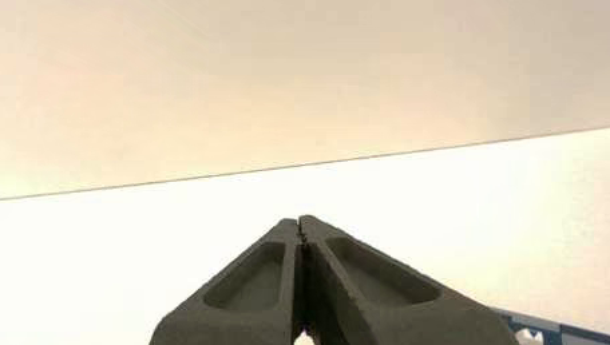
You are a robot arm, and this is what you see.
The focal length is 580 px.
* **pixel (x=412, y=108) depth (from camera):** 76cm
* **estimated depth of pixel (x=230, y=190):** 72cm
* **viewer distance to pixel (x=44, y=286):** 58cm
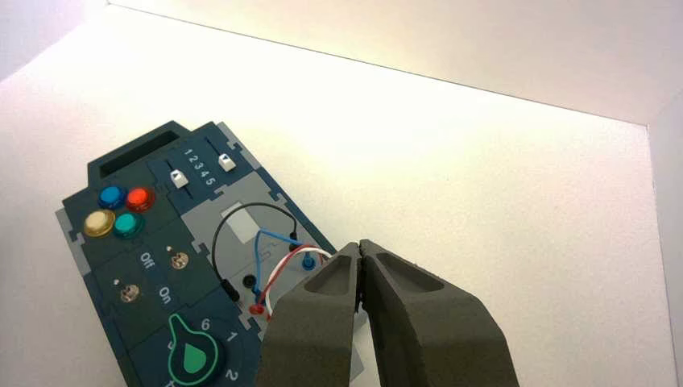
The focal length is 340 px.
* **pixel (x=536, y=189) depth (from camera):** 49cm
* **estimated depth of pixel (x=496, y=126):** 56cm
* **viewer distance to pixel (x=145, y=307):** 33cm
